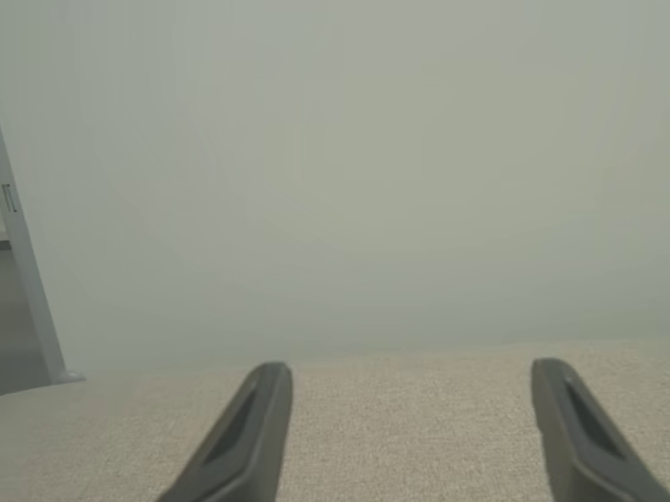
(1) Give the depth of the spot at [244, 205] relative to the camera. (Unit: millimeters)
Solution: 826 millimeters
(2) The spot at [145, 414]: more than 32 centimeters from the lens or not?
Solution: yes
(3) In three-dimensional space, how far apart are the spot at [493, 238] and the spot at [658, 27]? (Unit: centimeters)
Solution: 33.1 centimeters
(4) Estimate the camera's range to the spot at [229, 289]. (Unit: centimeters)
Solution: 85.4 centimeters
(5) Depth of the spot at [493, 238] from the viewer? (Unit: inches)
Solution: 32.0 inches
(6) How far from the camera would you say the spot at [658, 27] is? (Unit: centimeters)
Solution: 74.3 centimeters
